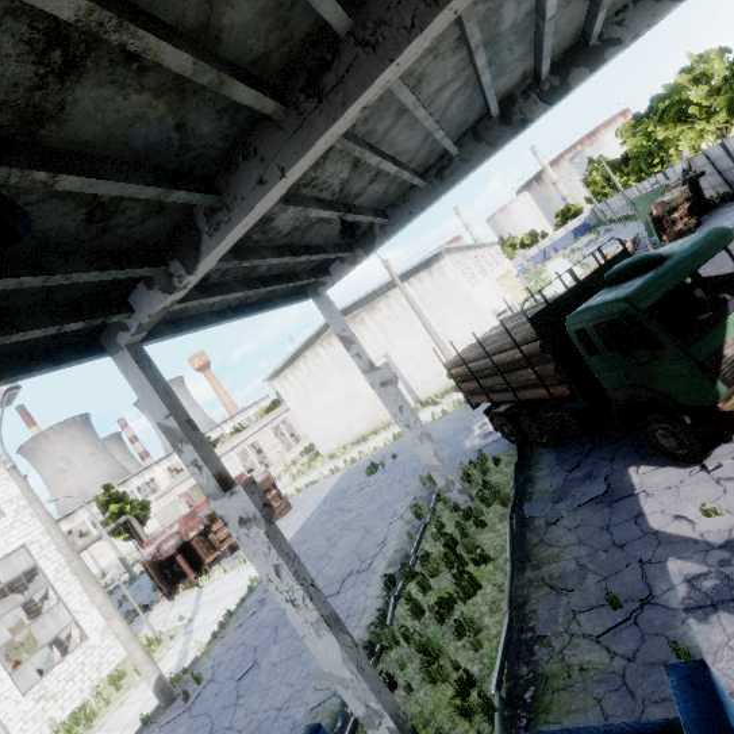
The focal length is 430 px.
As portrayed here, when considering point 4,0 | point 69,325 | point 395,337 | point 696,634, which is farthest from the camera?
point 395,337

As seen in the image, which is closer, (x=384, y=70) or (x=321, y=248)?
(x=384, y=70)

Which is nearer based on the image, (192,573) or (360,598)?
(360,598)

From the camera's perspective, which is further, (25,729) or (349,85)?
(25,729)

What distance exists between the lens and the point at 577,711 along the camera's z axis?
583 cm

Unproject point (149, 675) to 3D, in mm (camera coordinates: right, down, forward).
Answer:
(-6499, 9144, 12525)

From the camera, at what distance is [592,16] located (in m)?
8.14

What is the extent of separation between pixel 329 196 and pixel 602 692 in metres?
8.73

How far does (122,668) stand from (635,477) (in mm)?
21435

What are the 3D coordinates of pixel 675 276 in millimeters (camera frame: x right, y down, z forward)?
(5428, -1610, 7975)

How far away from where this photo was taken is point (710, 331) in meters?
7.54

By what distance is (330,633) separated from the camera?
6.46 m

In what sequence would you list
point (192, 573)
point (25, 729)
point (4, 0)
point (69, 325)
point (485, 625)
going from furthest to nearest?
point (192, 573) > point (25, 729) > point (485, 625) > point (69, 325) > point (4, 0)

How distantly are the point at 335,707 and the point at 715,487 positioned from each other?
8179 millimetres

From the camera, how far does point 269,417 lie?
50.9 metres

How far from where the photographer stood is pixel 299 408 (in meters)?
34.0

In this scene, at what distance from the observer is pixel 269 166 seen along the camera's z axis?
4843 millimetres

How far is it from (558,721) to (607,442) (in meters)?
7.17

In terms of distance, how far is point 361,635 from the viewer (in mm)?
10153

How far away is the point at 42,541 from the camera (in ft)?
63.1

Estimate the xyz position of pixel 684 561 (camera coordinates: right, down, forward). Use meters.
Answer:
(4.88, 3.01, 6.98)

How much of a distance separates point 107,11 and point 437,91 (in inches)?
244

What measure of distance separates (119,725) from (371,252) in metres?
16.7
